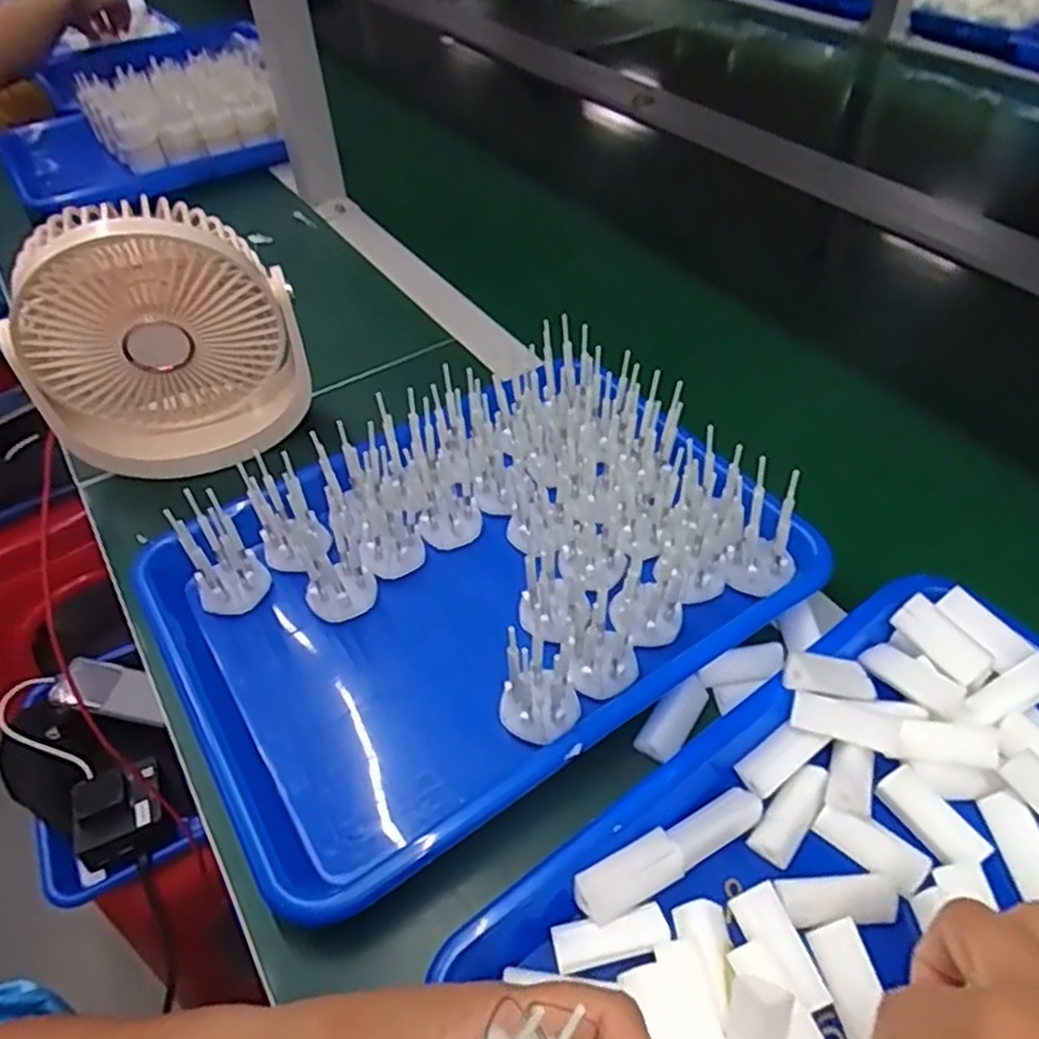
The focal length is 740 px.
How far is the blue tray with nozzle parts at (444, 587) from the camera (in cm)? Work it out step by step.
Edge pixels: (248, 859), (798, 474)
True span ≈ 37.7 cm
Span in the image = sqrt((798 - 248)^2 + (859 - 474)^2) = 671 px
Depth = focal length * true span / span in the image = 740 * 37.7 / 671 = 41.6 cm
